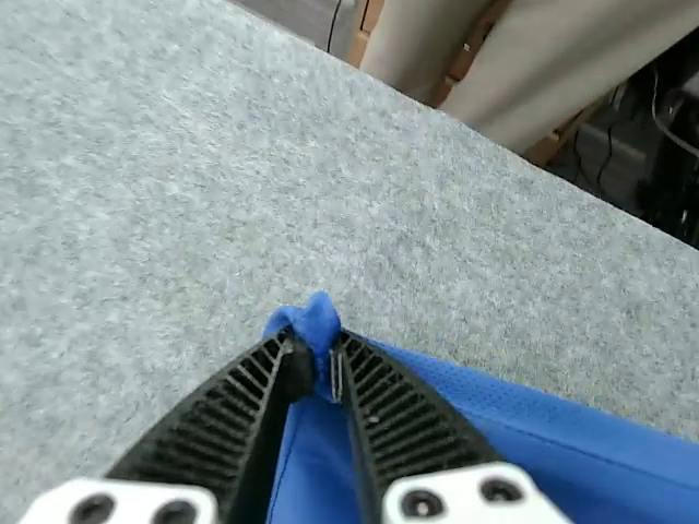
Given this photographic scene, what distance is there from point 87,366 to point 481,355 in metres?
0.192

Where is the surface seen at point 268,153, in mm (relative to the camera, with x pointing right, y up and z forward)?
(-40, 61, 291)

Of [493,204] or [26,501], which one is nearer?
[26,501]

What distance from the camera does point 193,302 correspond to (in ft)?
0.828

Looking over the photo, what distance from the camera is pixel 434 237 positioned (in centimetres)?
27.8

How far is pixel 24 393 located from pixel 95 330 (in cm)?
4.0

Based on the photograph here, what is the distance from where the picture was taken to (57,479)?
0.708 feet

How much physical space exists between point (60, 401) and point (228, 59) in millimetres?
218

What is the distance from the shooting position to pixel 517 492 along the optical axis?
0.073m

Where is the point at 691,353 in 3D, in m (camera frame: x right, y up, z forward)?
(0.186, -0.050, 0.260)

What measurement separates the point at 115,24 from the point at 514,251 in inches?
11.20

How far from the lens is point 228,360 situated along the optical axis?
0.242 metres

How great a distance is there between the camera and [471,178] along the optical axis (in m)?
0.295

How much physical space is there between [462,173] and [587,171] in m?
0.874

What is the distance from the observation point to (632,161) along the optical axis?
3.473ft

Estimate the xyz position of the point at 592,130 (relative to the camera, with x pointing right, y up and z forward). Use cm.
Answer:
(55.3, 27.4, 107.9)

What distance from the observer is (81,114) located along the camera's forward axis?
0.954 feet

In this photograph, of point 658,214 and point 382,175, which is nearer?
point 382,175

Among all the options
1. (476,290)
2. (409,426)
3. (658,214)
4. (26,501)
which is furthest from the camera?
(658,214)

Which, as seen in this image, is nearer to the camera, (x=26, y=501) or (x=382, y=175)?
(x=26, y=501)

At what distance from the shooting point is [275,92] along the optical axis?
309 millimetres

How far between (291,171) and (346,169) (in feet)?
0.107

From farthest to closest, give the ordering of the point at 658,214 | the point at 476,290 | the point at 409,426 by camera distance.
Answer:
the point at 658,214, the point at 476,290, the point at 409,426
